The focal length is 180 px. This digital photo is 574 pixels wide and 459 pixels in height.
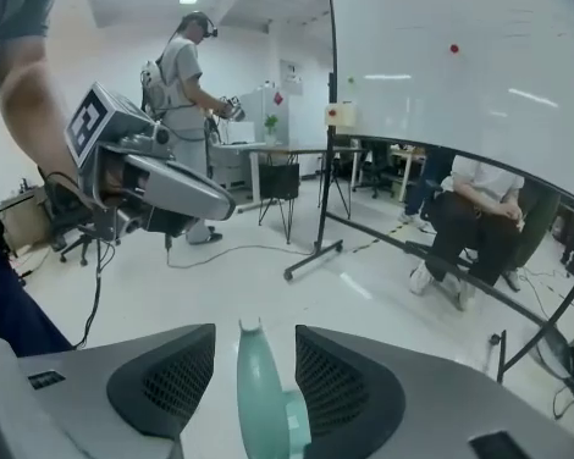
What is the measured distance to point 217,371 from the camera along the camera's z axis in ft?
2.46

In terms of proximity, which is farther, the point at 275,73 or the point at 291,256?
the point at 275,73

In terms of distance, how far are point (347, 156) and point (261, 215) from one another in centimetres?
277.4

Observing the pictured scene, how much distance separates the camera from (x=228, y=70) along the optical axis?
104.36 inches

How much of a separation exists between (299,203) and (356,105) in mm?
2084

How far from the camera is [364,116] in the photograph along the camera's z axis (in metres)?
0.84

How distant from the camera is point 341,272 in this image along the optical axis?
1488 mm

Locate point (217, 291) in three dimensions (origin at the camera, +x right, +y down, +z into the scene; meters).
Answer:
(-0.493, 0.454, 1.245)

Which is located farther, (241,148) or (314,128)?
(314,128)

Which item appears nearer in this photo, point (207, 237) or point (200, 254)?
point (200, 254)

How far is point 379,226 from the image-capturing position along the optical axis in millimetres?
2277

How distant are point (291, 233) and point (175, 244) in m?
1.27

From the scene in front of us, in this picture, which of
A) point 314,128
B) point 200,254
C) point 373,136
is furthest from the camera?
point 314,128

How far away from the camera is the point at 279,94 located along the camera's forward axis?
2714mm

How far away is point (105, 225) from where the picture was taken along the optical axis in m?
0.15

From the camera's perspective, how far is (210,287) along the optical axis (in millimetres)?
1270

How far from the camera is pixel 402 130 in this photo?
2.403 ft

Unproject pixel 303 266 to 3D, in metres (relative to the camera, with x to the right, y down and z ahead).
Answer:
(0.140, 0.309, 1.538)

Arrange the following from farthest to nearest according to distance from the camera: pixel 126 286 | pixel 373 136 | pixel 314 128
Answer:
pixel 314 128, pixel 126 286, pixel 373 136

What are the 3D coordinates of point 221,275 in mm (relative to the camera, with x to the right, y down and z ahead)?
(-519, 372, 1400)

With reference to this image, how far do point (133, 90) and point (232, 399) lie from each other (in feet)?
12.82

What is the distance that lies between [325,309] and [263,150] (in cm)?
131.5

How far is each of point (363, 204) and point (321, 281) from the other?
2000 mm
